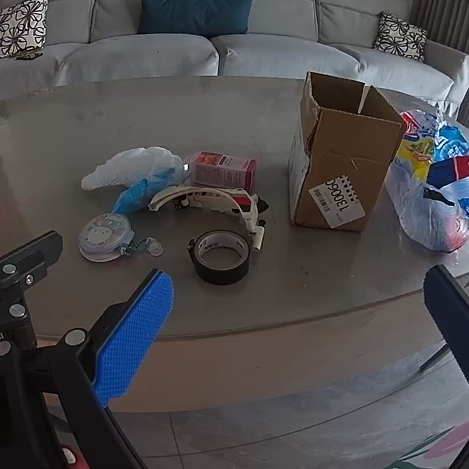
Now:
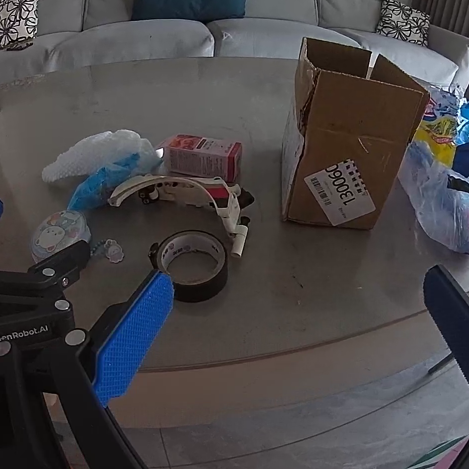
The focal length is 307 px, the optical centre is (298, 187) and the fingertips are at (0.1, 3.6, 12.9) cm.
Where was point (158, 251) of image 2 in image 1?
[195, 246]
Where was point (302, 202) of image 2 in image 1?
[306, 208]
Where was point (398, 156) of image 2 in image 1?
[382, 172]
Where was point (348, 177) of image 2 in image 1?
[343, 189]
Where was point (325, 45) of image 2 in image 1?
[326, 79]
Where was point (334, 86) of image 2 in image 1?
[332, 121]
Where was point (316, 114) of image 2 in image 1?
[318, 142]
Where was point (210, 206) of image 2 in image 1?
[232, 211]
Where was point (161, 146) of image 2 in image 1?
[187, 161]
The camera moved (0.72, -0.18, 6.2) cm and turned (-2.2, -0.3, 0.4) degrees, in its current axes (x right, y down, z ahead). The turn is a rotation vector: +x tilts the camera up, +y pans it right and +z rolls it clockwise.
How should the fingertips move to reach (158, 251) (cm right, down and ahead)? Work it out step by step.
Match in image 1: (195, 246)
Lens distortion: too large to triangulate
Depth ≈ 18.4 cm
Right of the camera ≈ -9.2 cm
Down from the camera ≈ 4.3 cm
Offset = (right, down, depth) - fingertips = (-9.2, 4.3, 18.4) - (0.1, 3.6, 12.9) = (-9.3, 0.7, 5.5) cm
Is that point where the fingertips would close? no
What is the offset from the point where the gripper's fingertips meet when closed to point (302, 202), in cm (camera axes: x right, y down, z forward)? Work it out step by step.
Match in image 1: (306, 208)
Lens distortion: small
Corrected for the turn = (306, 208) rotated by (2.2, 0.3, -0.4) degrees = (308, 196)
Parallax in x = 308 - 302 = 6 px, too small to triangulate
Depth ≈ 23.4 cm
Right of the camera = (x - centre x) · depth / focal length = (302 - 298) · 23.4 / 307 = 0.3 cm
Down from the camera = (y - centre y) · depth / focal length = (202 - 187) · 23.4 / 307 = 1.1 cm
Offset = (right, down, depth) - fingertips = (0.3, 1.1, 23.4) - (0.1, 3.6, 12.9) = (0.2, -2.5, 10.5) cm
Is that point where the fingertips would close? no
